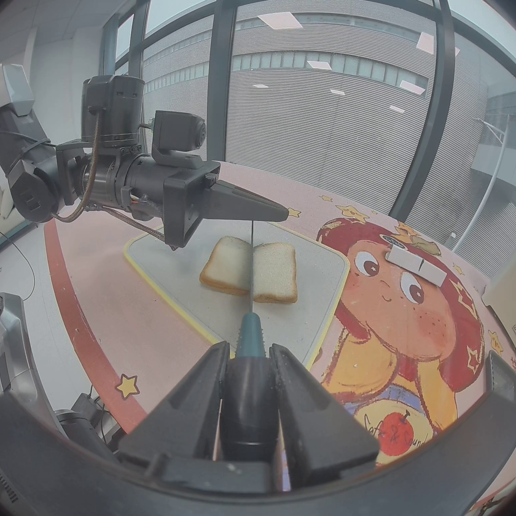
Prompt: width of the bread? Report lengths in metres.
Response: 0.046 metres

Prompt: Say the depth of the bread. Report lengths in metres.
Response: 0.180 metres

